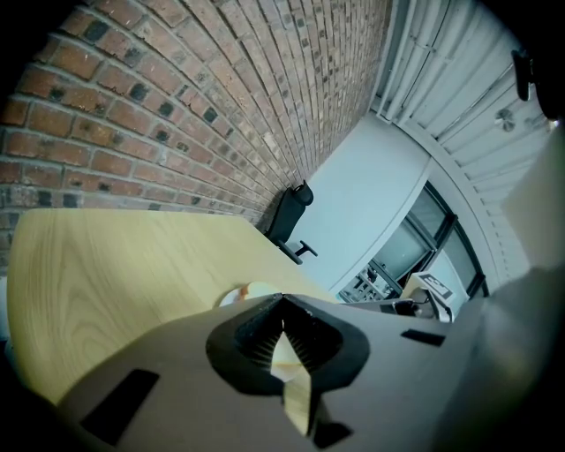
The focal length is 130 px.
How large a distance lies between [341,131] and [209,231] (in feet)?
5.13

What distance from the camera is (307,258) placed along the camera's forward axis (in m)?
1.54

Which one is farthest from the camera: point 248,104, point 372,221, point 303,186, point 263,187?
point 372,221

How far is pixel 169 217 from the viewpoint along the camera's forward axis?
0.24m

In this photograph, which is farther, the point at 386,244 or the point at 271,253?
the point at 386,244

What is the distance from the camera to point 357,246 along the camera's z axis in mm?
1406

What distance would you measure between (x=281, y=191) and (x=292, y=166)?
0.809 ft

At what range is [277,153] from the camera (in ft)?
2.36

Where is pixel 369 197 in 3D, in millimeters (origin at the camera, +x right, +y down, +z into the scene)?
(1008, -347, 1370)

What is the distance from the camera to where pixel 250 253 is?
0.35 meters

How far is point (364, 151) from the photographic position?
137.6cm

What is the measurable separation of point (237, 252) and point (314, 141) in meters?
1.04

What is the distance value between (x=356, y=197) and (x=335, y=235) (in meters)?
0.51

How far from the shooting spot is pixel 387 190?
131.4cm

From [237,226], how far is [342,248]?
1.33 metres

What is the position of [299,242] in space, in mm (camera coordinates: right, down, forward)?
(202, 181, 1561)

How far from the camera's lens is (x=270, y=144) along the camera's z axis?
0.62 m

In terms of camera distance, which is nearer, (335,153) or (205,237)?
(205,237)

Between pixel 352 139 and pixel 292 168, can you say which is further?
pixel 352 139

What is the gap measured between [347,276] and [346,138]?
1735 millimetres

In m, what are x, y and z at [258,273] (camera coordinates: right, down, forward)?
(-0.058, 0.109, 0.302)

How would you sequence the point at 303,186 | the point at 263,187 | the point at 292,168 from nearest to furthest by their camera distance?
1. the point at 263,187
2. the point at 292,168
3. the point at 303,186

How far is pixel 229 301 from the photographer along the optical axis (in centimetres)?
17.5
